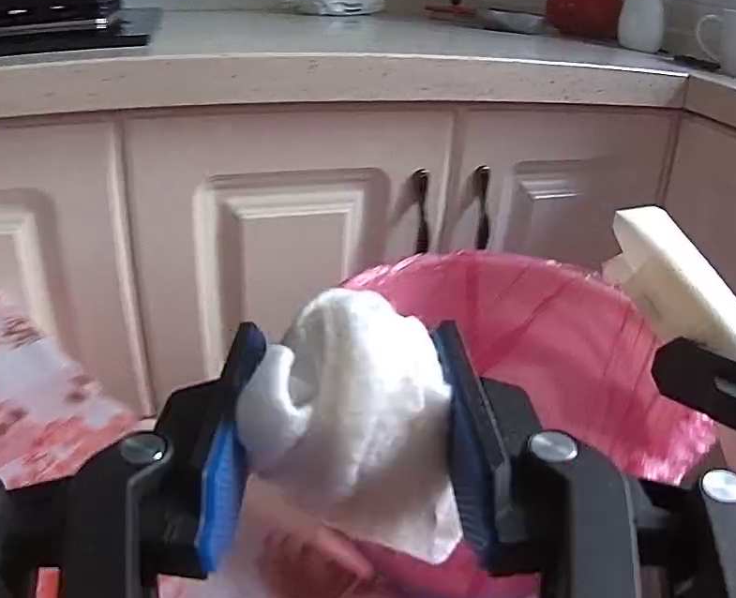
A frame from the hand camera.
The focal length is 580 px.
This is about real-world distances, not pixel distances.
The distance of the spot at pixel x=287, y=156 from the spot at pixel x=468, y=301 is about 190 mm.
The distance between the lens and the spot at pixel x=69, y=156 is 408 mm.
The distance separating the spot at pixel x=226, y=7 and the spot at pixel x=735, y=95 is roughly 787 mm.
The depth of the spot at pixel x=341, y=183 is 502 mm.
